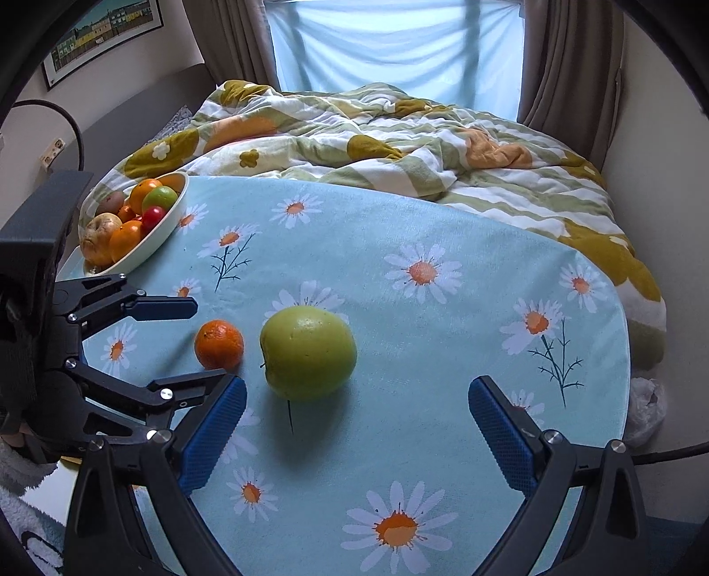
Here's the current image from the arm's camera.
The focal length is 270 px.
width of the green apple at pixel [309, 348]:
49 millimeters.
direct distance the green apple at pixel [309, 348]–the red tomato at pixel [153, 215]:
255 millimeters.
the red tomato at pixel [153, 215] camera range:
229 millimeters.
